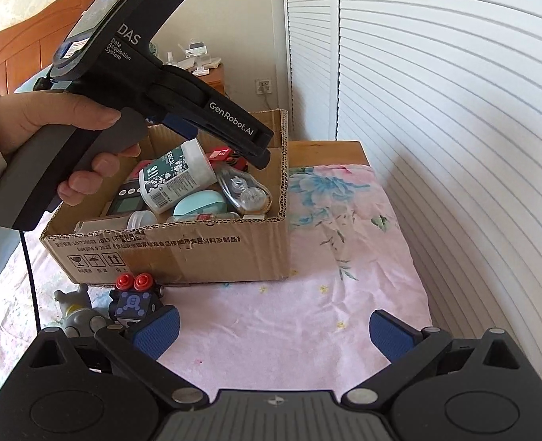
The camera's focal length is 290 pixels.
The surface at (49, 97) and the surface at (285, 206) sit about 18.4 centimeters from each other.
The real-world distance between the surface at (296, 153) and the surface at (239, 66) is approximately 118.9 centimeters.
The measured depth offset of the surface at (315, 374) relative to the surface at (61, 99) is 8.5 centimeters.
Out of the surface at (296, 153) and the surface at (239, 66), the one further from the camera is the surface at (239, 66).
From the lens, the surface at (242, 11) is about 118.9 centimeters away.
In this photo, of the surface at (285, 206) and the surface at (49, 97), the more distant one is the surface at (285, 206).
